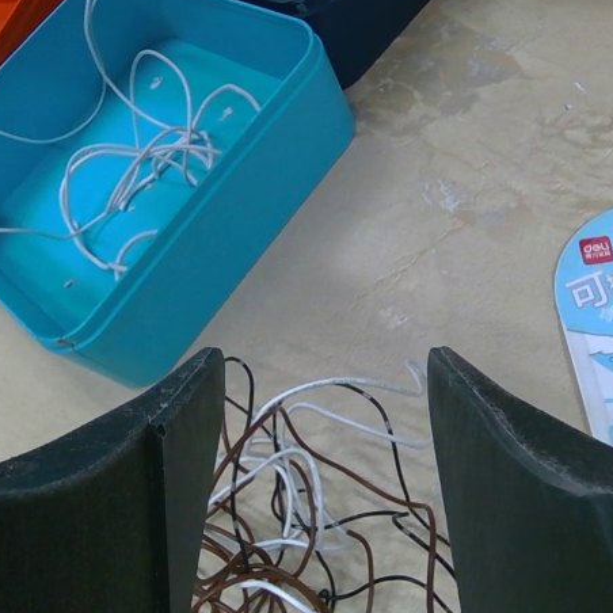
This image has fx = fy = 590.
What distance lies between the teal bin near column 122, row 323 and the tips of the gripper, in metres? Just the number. 0.126
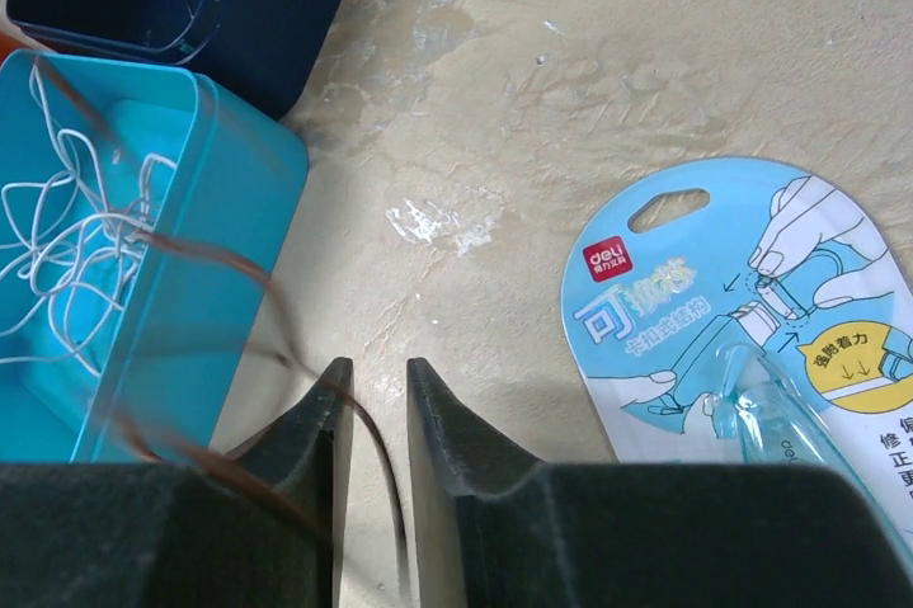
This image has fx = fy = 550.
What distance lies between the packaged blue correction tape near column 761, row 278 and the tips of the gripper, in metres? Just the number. 0.106
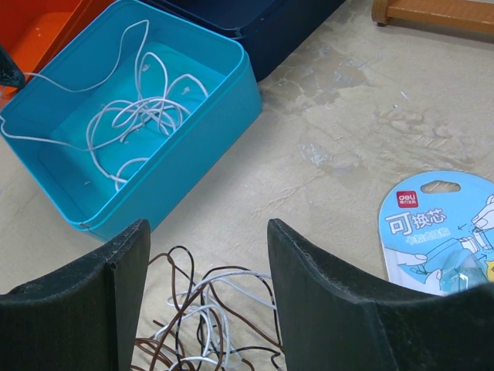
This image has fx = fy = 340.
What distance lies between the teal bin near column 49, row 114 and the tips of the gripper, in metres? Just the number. 0.279
